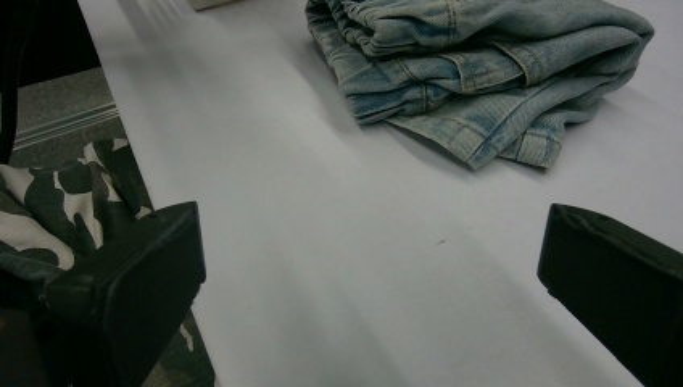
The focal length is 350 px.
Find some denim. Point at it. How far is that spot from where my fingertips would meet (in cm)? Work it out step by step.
Where the fingertips would meet: at (368, 213), depth ≈ 11.2 cm
Denim: at (480, 73), depth ≈ 20.1 cm
Ahead = object depth − fingertip depth = 20.1 − 11.2 = 8.9 cm
Right of the fingertips ≈ 7.2 cm
Down from the fingertips ≈ -7.5 cm
Straight-line distance = √(ahead² + right² + down²) = √(8.9² + 7.2² + (-7.5)²) = 13.7 cm
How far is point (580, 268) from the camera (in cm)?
7.8
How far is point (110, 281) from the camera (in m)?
0.055
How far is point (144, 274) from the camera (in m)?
0.063
